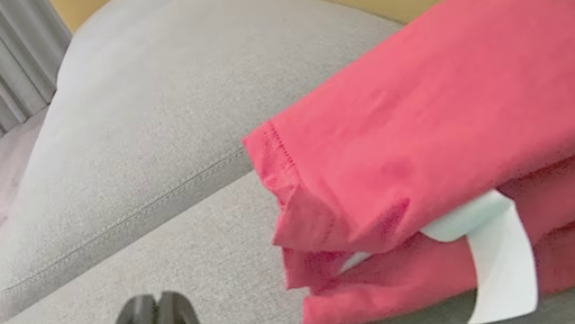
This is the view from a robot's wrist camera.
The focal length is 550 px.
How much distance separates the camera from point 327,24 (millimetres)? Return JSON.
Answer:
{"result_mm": 695}
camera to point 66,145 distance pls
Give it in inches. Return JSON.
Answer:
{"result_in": 30.2}
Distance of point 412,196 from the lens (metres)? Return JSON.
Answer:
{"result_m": 0.199}
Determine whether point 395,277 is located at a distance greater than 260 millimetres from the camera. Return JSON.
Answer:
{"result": false}
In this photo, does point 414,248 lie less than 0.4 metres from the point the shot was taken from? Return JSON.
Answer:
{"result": true}
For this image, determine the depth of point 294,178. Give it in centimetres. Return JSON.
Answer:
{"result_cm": 26.0}
